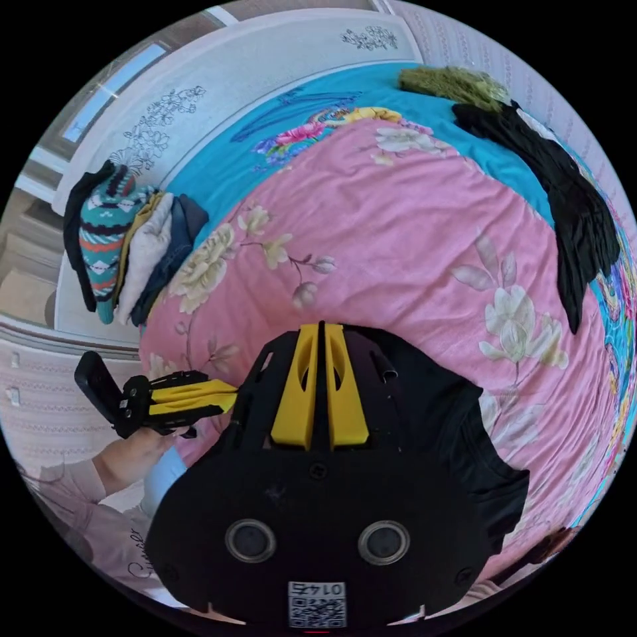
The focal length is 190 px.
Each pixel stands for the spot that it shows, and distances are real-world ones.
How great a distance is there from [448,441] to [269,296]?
30.7 centimetres

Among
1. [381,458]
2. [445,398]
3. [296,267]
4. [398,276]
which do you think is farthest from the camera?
[296,267]

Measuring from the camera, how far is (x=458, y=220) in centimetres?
19.2

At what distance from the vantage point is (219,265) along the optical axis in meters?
0.317

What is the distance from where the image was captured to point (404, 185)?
0.718 feet

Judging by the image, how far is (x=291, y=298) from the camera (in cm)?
25.1

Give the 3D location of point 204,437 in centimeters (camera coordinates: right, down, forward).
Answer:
(-21.3, 20.7, 27.0)

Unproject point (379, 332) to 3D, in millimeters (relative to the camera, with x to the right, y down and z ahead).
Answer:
(70, 8, 209)

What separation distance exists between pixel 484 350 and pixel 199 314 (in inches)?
17.63

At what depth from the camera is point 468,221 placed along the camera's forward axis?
0.615 ft

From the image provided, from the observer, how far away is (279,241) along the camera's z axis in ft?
0.900

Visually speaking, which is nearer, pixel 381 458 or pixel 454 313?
pixel 381 458

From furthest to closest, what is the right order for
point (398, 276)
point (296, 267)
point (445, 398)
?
1. point (296, 267)
2. point (398, 276)
3. point (445, 398)

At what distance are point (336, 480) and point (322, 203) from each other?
319mm

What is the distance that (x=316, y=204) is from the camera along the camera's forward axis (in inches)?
10.24

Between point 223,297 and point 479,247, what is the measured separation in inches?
15.84

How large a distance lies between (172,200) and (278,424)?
26.83 inches

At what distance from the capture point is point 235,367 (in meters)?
0.264

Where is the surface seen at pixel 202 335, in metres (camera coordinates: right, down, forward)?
(-0.210, 0.017, 0.295)

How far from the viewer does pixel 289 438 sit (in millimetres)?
58

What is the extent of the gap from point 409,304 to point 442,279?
2.16 inches

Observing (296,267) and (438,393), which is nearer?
(438,393)
